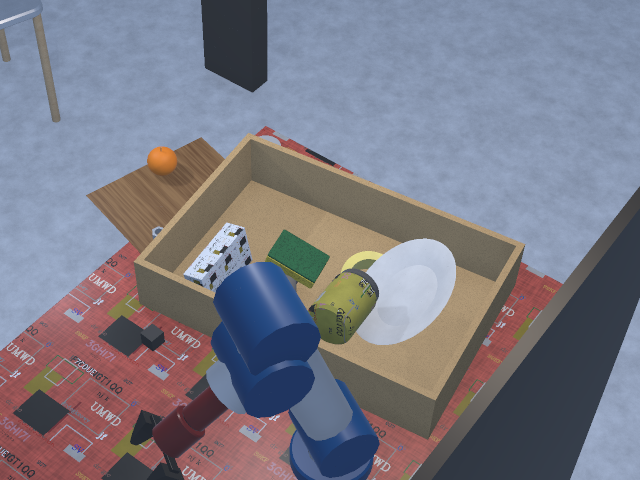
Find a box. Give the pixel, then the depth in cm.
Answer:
(220, 257), 206.7 cm

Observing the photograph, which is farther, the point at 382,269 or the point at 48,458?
the point at 382,269

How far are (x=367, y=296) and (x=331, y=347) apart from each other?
117mm

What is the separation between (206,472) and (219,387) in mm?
372

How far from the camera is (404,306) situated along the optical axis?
1978 mm

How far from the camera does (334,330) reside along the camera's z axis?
1.927 meters

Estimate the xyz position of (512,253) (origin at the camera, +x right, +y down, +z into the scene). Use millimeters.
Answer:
(355, 25, 2060)

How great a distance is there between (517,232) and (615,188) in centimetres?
39.5

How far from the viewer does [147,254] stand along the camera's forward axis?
6.661 feet

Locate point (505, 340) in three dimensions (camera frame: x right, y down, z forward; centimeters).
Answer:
(34.4, 18.7, 207.5)

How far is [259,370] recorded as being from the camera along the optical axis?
4.913 feet

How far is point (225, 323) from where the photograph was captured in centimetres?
151.7

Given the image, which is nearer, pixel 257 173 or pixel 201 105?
pixel 257 173

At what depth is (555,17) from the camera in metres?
4.193

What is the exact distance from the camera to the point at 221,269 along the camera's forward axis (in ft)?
6.824

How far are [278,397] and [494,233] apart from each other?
0.705 metres

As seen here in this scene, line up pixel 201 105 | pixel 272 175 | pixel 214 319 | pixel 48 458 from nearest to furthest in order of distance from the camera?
pixel 48 458
pixel 214 319
pixel 272 175
pixel 201 105

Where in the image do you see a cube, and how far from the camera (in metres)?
(152, 337), 2.017 metres

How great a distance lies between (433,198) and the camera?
3533mm
